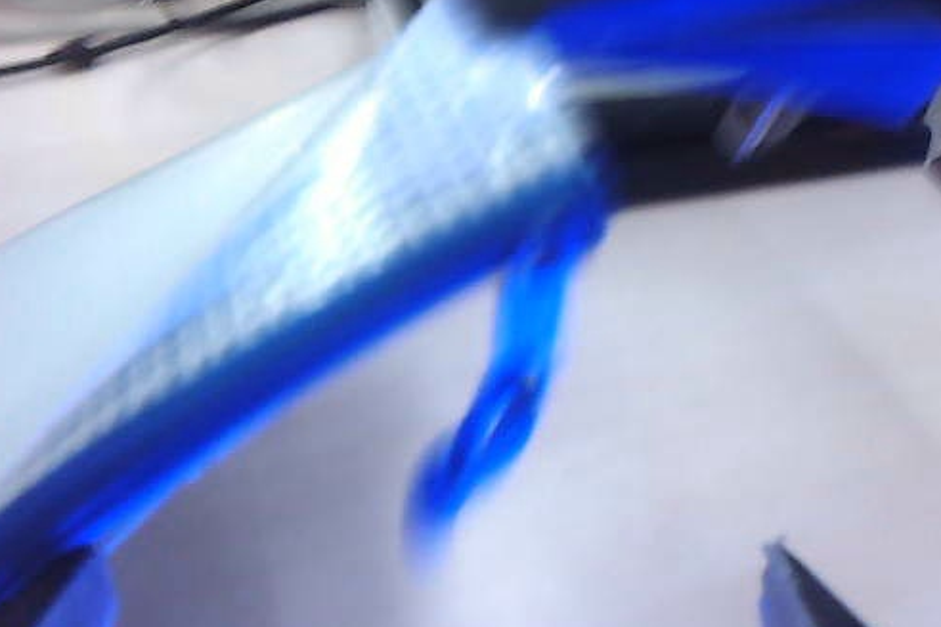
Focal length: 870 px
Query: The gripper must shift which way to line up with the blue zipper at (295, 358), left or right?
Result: From what I can see, left.
